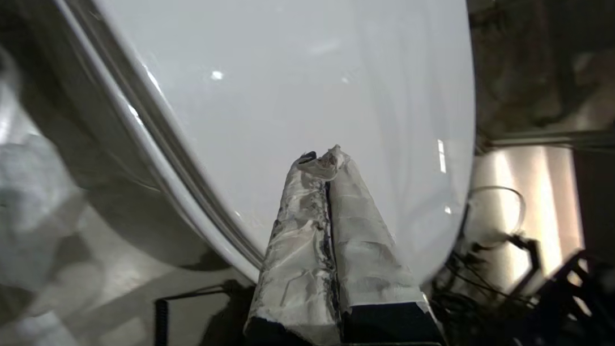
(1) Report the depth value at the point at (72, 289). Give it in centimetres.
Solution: ~58.1 centimetres.
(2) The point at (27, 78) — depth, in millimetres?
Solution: ~562 millimetres.
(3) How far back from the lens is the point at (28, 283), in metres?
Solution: ~0.549 metres.
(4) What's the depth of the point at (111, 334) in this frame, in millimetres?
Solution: ~602 millimetres.
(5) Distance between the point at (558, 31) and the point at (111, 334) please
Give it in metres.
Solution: ~0.979 metres.
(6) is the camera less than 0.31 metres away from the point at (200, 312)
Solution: No.
